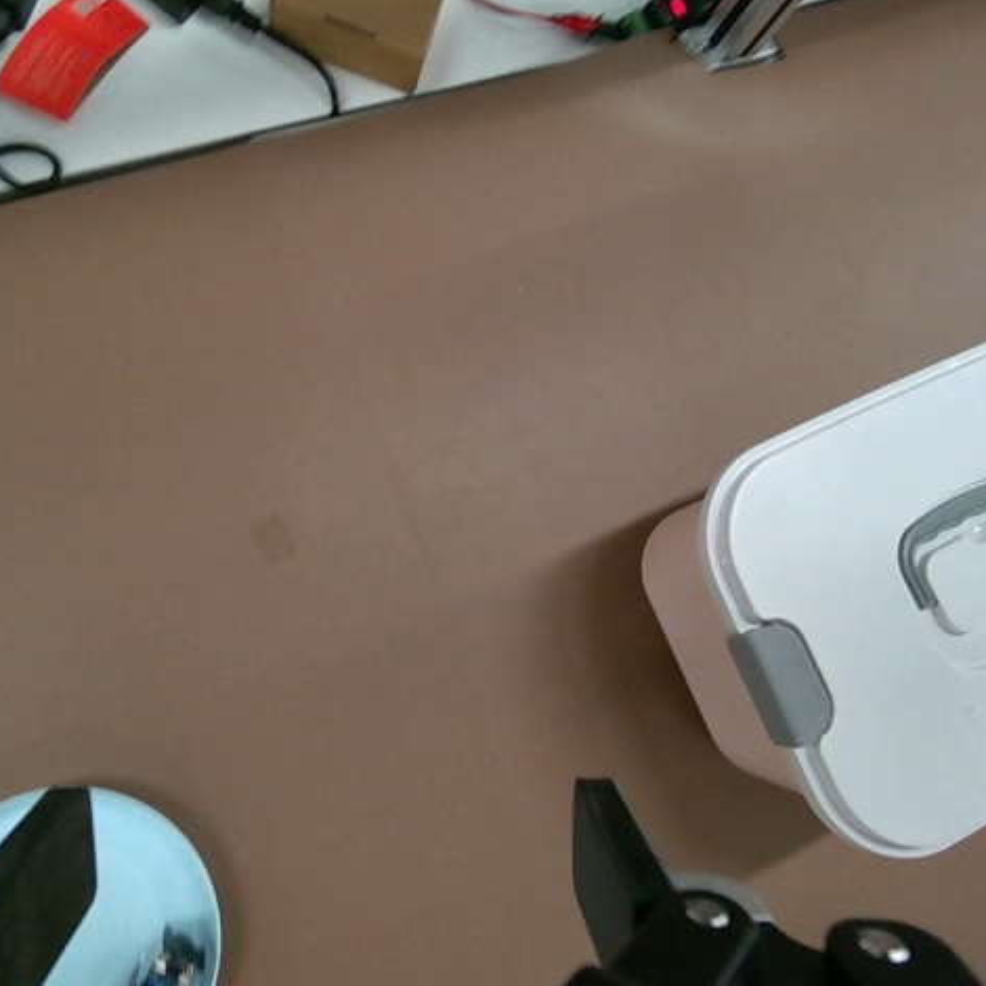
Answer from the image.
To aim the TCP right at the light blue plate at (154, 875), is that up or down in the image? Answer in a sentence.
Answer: From the wrist cam's viewpoint, getting the tool on the light blue plate means going down.
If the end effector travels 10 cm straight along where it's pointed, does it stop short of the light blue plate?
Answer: Yep
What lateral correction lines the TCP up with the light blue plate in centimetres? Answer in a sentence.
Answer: Relative to the jaws, the side-to-side position of the light blue plate is 13.5 cm to the left.
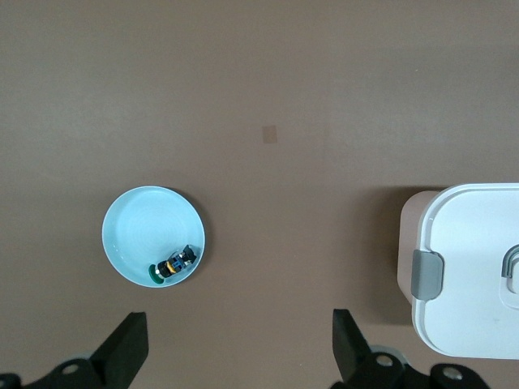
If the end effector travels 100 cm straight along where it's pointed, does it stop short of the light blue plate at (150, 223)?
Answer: Nope
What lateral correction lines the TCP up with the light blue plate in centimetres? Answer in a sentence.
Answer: Relative to the jaws, the side-to-side position of the light blue plate is 19.3 cm to the left.
